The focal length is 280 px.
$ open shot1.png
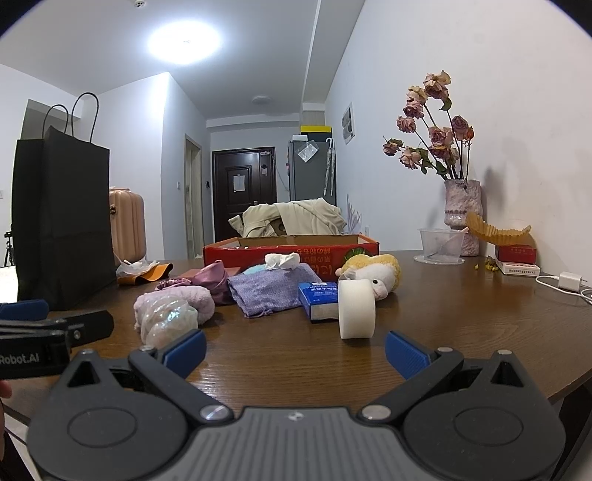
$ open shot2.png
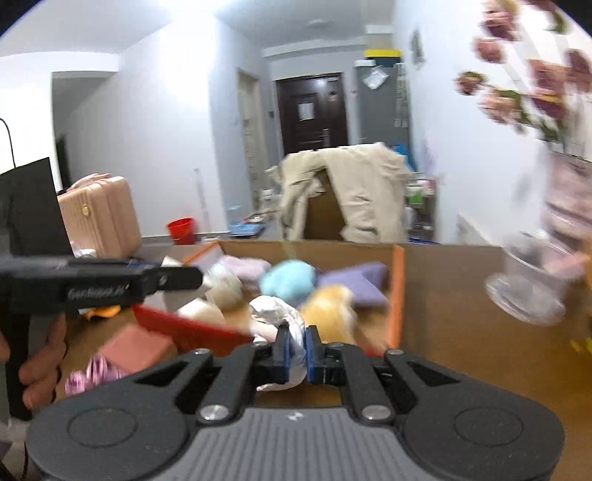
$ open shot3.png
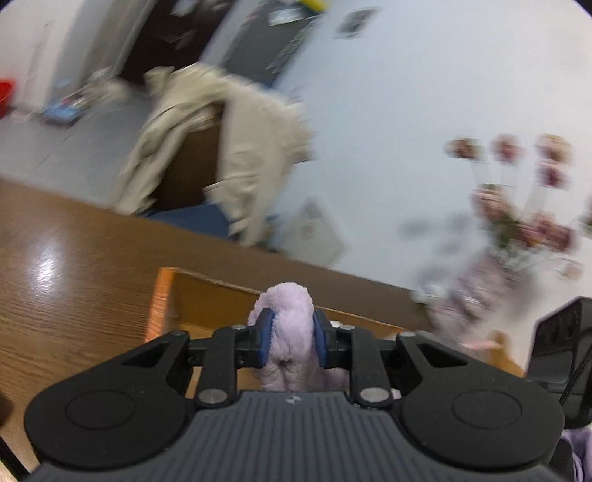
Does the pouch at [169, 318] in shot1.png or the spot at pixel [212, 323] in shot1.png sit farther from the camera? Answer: the spot at pixel [212, 323] in shot1.png
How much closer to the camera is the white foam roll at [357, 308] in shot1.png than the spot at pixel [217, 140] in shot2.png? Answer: 2.32 m
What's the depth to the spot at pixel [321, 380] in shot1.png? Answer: around 0.20 m
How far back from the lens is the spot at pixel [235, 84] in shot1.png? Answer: around 3.07 m
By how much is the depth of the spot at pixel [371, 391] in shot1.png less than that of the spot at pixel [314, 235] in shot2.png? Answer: 0.95 m
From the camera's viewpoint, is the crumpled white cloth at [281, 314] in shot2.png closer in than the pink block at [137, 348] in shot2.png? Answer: yes
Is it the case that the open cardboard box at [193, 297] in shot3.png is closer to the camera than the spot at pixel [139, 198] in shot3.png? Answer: yes
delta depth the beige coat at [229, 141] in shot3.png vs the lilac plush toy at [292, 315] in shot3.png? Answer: around 0.66 m
